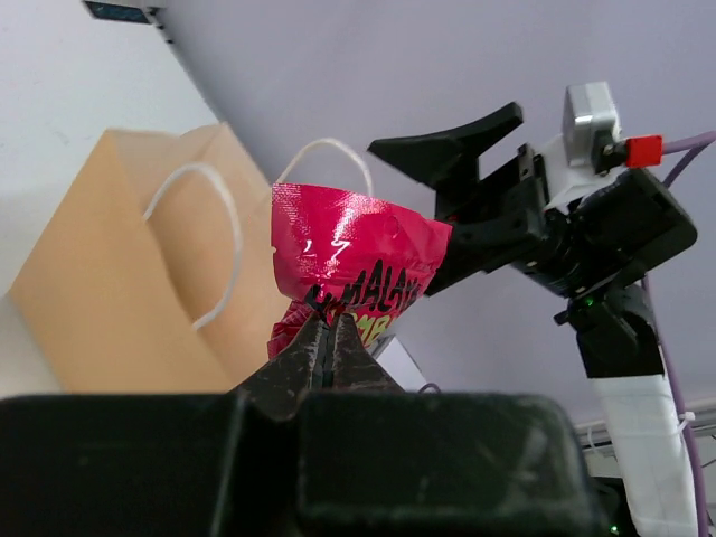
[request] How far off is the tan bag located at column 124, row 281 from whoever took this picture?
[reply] It's 0.30 meters away.
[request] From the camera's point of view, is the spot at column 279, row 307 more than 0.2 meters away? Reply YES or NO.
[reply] YES.
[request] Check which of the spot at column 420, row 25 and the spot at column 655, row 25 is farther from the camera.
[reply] The farther one is the spot at column 420, row 25.
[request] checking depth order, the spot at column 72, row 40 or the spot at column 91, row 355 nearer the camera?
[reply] It's the spot at column 91, row 355.
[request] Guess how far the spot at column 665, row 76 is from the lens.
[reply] It's 0.52 meters away.
